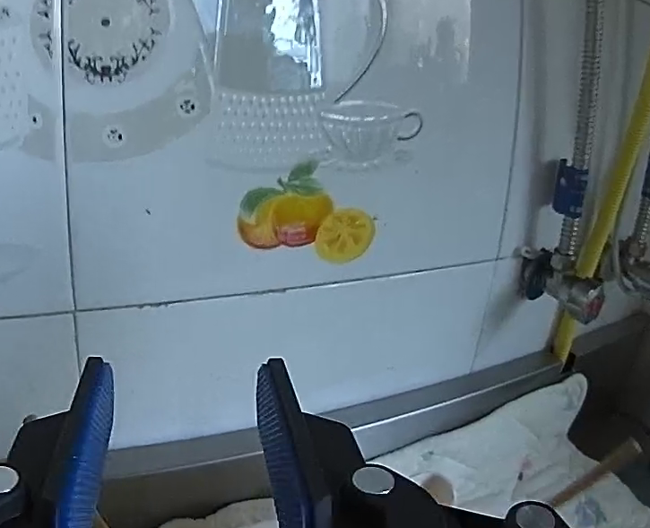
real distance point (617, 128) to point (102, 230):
18.9in.
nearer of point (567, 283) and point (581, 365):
Point (567, 283).
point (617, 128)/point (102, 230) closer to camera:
Point (102, 230).
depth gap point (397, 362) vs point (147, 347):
4.4in.
